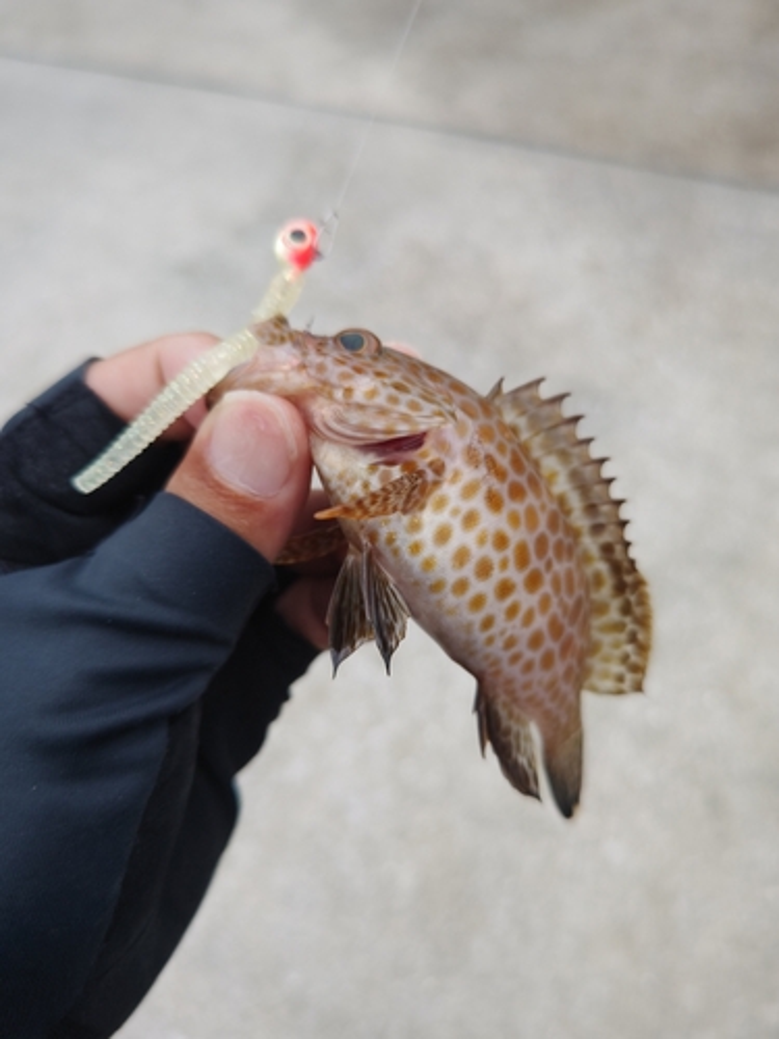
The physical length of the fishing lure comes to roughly 0.058 m.
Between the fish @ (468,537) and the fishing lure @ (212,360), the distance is 0.052 m.
